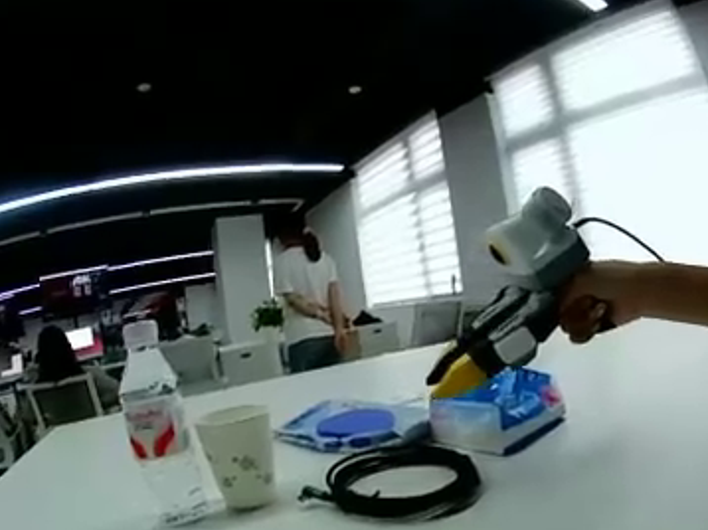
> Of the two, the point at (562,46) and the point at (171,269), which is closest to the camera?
The point at (562,46).
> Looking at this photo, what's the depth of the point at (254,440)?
0.33 meters.
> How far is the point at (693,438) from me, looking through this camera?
0.28 meters.
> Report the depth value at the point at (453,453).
0.35 meters.
